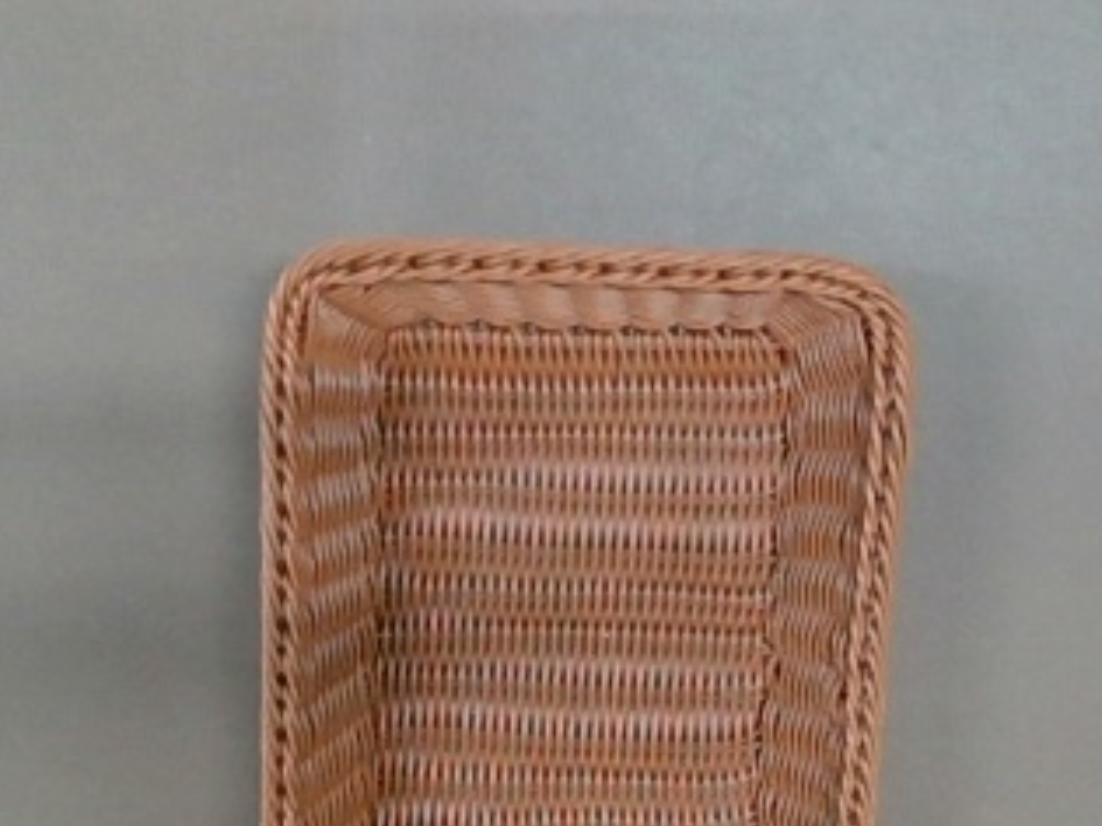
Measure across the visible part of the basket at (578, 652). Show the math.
Actual size: about 24.4 cm
Edge pixels: (265, 651), (883, 677)
Size in pixels = sqrt((883 - 265)^2 + (677 - 651)^2) = 619 px
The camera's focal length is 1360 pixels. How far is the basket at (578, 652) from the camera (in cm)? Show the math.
Distance from the camera = focal length * actual size / size in pixels = 1360 * 24.4 / 619 = 53.6 cm
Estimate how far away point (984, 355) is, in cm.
57.1
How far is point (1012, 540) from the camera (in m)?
0.584
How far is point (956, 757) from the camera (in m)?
0.601
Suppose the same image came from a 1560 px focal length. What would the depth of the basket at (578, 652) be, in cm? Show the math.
Distance from the camera = focal length * actual size / size in pixels = 1560 * 24.4 / 619 = 61.5 cm
